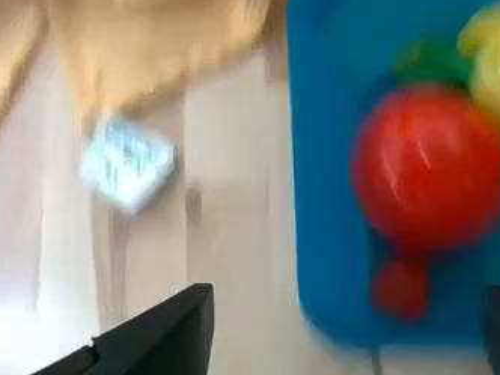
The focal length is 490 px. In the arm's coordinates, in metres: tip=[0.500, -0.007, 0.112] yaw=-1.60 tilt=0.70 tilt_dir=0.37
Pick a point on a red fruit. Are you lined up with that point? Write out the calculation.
Red fruit: at (401, 277)
Going straight down, the gripper lands at: (382, 322)
Gap right in the picture ~ 0.002 m
Gap up in the picture ~ 0.018 m
Picture right, in the arm's axes = (cos(yaw), sin(yaw)) = (cos(-1.60), sin(-1.60)) = (-0.029, -1.000)
Picture up, in the arm's axes = (-sin(yaw), cos(yaw)) = (1.000, -0.029)
Move = gap right * picture right + gap up * picture up = 0.002 * (-0.029, -1.000) + 0.018 * (1.000, -0.029) = (0.018, -0.003) m
Target = tip + move = (0.500, -0.007) + (0.018, -0.003) = (0.518, -0.010) m
Distance to move = sqrt(0.018**2 + (-0.003)**2) = 0.018 m
Lined up (within 0.02 m)? 0.018 < 0.02, so yes
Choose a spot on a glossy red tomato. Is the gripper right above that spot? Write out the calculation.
Glossy red tomato: at (431, 157)
Going straight down, the gripper lands at: (382, 322)
Gap right in the picture ~ 0.018 m
Gap up in the picture ~ 0.053 m
Picture right, in the arm's axes = (cos(yaw), sin(yaw)) = (cos(-1.60), sin(-1.60)) = (-0.029, -1.000)
Picture up, in the arm's axes = (-sin(yaw), cos(yaw)) = (1.000, -0.029)
Move = gap right * picture right + gap up * picture up = 0.018 * (-0.029, -1.000) + 0.053 * (1.000, -0.029) = (0.052, -0.020) m
Target = tip + move = (0.500, -0.007) + (0.052, -0.020) = (0.552, -0.027) m
Distance to move = sqrt(0.052**2 + (-0.020)**2) = 0.056 m
Lined up (within 0.02 m)? 0.056 >= 0.02, so no
